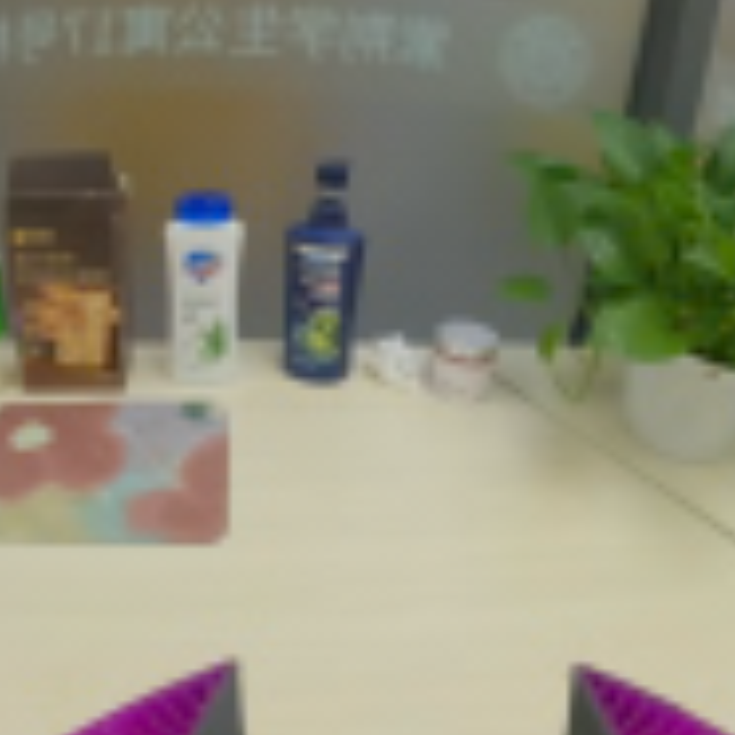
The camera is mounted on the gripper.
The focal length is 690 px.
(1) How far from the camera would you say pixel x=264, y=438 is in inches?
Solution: The distance from the camera to pixel x=264, y=438 is 26.4 inches.
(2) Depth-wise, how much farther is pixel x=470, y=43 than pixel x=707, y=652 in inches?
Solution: From the camera, pixel x=470, y=43 is more distant than pixel x=707, y=652 by 11.9 inches.
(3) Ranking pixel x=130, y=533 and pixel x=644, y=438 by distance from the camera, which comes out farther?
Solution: Between pixel x=130, y=533 and pixel x=644, y=438, the one lying at greater depth is pixel x=644, y=438.
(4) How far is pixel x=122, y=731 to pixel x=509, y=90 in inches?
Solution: The vector from pixel x=122, y=731 to pixel x=509, y=90 has a length of 33.4 inches.
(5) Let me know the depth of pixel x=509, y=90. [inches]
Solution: Looking through the camera, pixel x=509, y=90 is about 32.1 inches away.
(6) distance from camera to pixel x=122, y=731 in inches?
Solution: Pixel x=122, y=731 has a depth from the camera of 4.6 inches.
